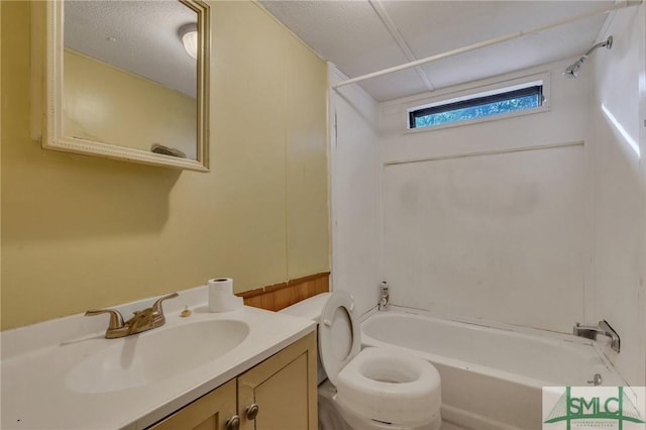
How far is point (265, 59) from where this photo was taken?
1516mm

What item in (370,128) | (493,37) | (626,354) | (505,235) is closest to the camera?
(626,354)

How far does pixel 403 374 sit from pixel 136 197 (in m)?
1.51

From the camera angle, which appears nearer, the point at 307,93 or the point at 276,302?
the point at 276,302

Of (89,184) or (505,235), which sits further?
(505,235)

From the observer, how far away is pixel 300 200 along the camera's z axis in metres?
1.73

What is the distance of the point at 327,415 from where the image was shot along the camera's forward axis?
154 cm

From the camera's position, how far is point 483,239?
89.4 inches

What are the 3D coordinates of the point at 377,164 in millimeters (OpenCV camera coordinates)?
(508, -480, 2676)

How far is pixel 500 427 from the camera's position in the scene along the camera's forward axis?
145cm

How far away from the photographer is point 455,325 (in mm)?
2283

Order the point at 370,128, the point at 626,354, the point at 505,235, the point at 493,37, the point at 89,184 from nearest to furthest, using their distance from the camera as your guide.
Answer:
the point at 89,184 < the point at 626,354 < the point at 493,37 < the point at 505,235 < the point at 370,128

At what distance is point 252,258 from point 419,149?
72.3 inches

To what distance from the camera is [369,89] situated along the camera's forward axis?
2.42m

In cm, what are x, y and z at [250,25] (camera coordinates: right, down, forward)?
(-36, -95, 142)

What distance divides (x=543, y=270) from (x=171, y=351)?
2395 mm

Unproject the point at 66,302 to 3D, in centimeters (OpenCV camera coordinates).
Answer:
(-74, 25, 82)

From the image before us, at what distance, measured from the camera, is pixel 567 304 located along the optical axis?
1996 millimetres

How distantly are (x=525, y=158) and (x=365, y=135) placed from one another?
123cm

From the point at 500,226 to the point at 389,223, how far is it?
89 centimetres

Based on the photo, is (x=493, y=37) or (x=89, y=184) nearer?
(x=89, y=184)

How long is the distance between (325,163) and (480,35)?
1213 mm

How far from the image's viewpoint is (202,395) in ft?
2.07
